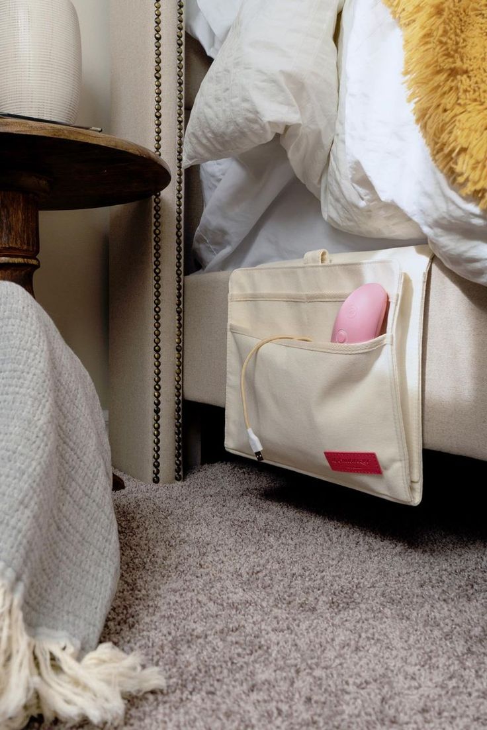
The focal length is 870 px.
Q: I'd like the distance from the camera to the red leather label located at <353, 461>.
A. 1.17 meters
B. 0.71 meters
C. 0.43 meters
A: A
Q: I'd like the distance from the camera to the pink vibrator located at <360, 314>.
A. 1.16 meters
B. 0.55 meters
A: A
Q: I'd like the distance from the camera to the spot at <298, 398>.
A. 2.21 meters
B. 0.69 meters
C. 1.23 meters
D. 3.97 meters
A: C
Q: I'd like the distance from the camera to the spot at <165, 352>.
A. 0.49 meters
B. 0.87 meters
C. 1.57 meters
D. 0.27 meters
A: C
